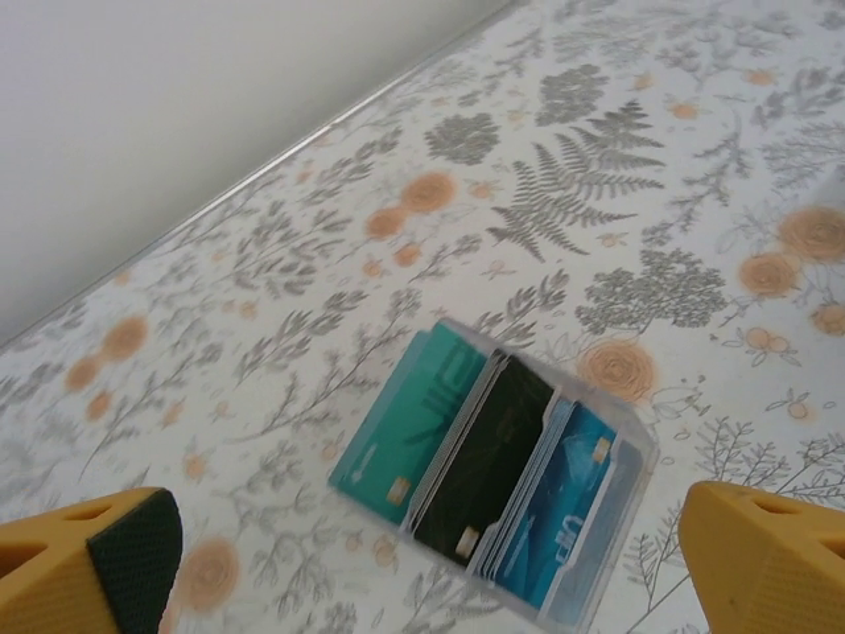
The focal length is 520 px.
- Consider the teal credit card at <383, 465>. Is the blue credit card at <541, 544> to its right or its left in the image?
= right
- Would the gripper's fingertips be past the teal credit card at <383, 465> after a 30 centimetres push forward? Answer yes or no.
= yes
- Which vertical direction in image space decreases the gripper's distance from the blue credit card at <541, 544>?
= down
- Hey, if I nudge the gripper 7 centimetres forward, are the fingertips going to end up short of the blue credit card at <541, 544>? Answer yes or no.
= yes
